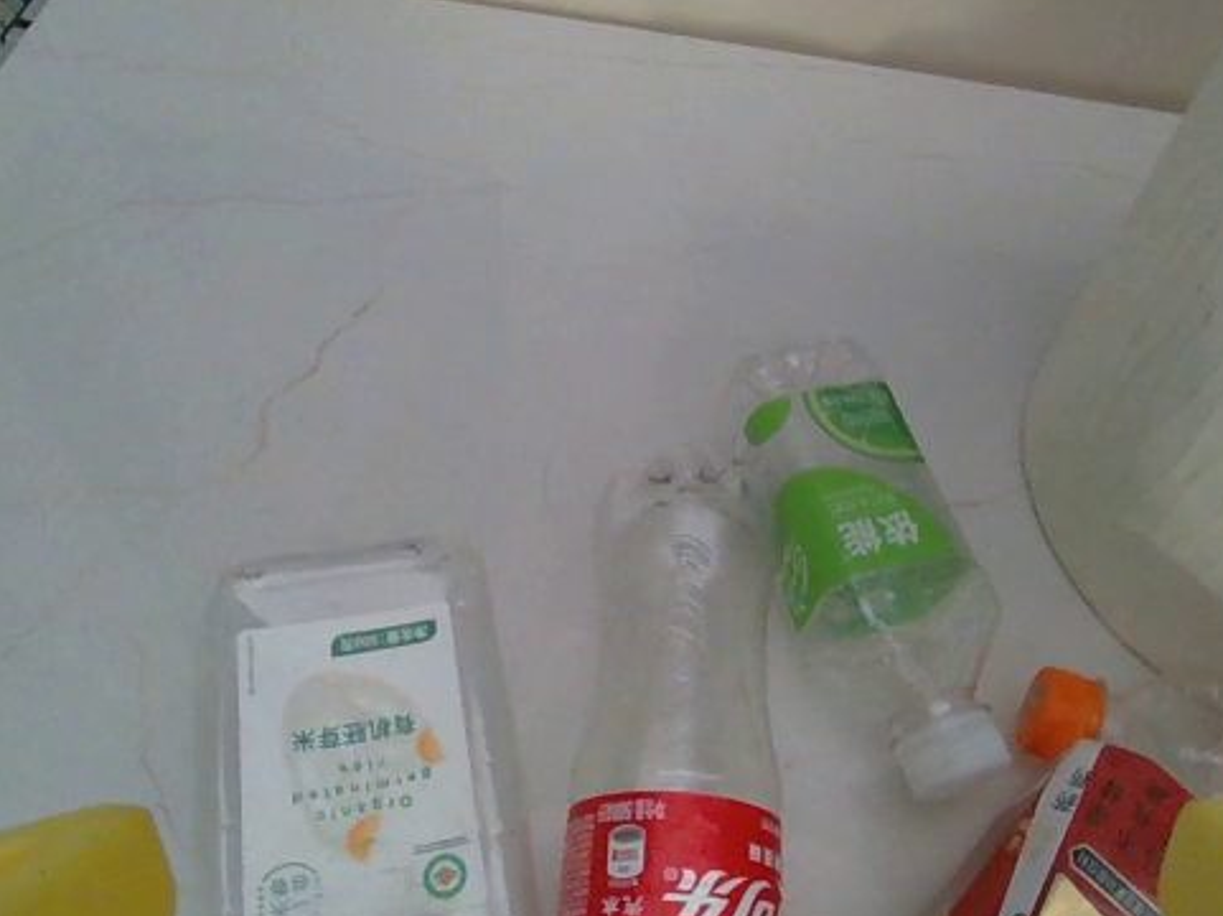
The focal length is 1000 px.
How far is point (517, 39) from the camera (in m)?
0.53
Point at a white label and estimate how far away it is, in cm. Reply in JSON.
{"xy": [357, 782], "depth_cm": 26.8}
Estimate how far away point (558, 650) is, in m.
0.35
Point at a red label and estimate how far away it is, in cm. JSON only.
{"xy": [667, 891], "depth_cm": 25.3}
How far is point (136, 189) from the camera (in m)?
0.44
